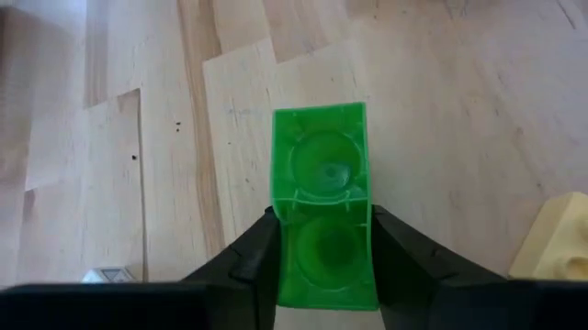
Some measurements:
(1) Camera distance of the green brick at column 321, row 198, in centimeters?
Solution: roughly 9.7 centimeters
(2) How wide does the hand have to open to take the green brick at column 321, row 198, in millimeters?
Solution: roughly 31 millimeters
